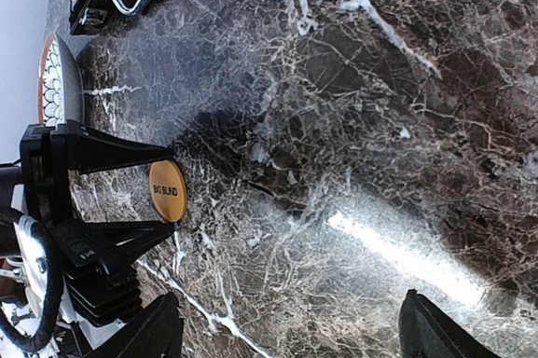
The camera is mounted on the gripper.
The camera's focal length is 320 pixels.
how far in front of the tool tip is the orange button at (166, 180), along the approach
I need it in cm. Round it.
13 cm

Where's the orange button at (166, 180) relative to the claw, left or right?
Left

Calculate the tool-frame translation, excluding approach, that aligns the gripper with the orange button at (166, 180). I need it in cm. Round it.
9 cm left, then 3 cm down

